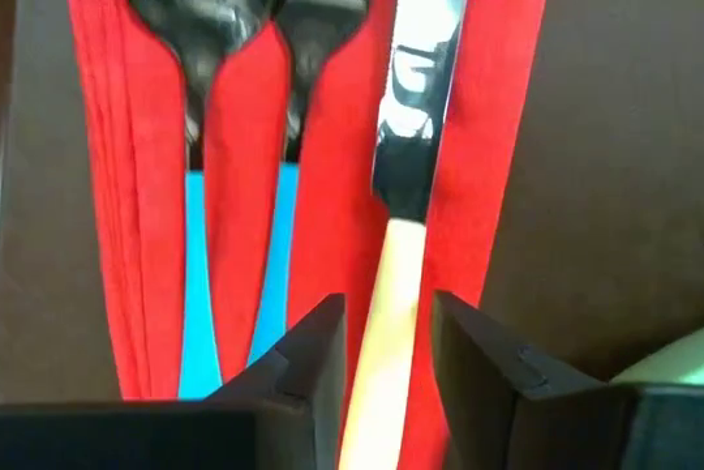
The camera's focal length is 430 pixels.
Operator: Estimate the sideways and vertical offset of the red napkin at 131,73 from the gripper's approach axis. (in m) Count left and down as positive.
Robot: [+0.069, -0.057]
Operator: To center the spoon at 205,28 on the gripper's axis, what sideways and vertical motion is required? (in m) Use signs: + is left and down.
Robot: [+0.048, -0.068]
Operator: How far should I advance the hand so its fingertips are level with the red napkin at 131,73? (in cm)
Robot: 2.7
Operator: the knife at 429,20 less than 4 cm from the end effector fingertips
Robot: No
